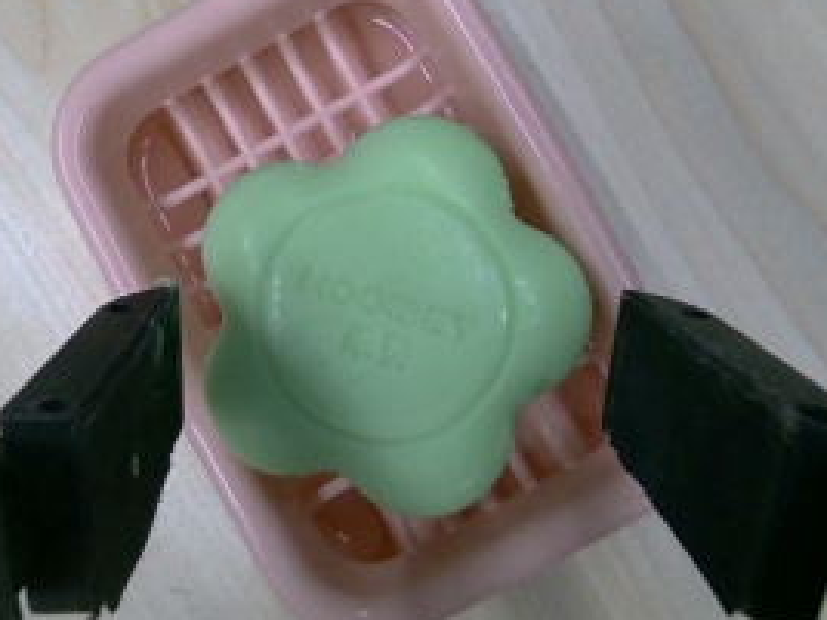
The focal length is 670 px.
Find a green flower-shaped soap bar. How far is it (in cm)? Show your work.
Position in the image: (405, 303)
Opposite edges: (398, 121), (398, 507)
Size in pixels = 507 - 121 = 386 px
Physical size ≈ 6.1 cm
Depth = focal length × physical size / size in pixels = 670 × 6.1 / 386 = 10.6 cm
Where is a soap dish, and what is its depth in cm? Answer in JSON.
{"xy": [340, 41], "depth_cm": 13.6}
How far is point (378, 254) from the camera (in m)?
0.104
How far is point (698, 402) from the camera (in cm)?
7.8
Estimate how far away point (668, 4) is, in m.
0.151
